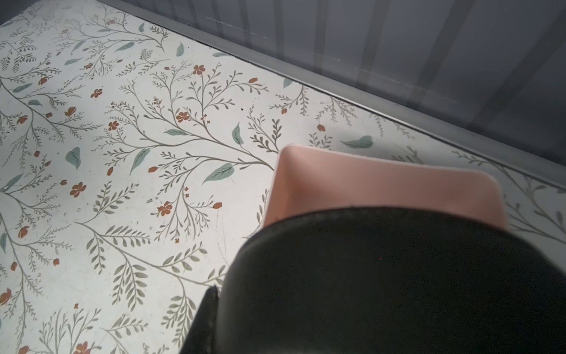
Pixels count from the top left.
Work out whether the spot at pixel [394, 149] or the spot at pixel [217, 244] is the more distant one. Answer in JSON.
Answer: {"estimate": "spot at pixel [394, 149]"}
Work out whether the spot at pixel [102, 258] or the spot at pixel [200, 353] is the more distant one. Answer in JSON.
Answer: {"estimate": "spot at pixel [102, 258]"}
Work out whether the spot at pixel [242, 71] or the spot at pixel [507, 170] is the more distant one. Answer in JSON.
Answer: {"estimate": "spot at pixel [242, 71]"}
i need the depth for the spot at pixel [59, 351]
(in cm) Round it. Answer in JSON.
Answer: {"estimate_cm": 18}
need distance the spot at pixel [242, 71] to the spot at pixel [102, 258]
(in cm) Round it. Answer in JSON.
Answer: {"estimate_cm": 25}
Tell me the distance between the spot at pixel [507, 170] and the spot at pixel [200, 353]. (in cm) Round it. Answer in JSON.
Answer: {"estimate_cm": 27}
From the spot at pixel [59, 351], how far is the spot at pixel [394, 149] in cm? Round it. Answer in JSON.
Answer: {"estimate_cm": 32}
